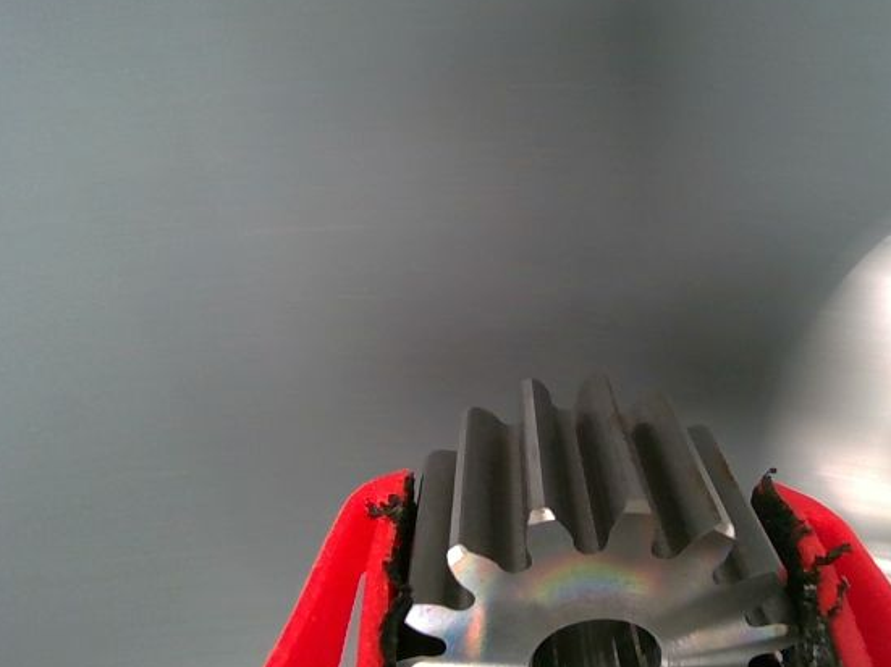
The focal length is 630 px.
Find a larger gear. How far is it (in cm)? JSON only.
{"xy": [597, 577], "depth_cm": 7.0}
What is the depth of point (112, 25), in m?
0.115
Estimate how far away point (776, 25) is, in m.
0.113
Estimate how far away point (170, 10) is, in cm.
11.4
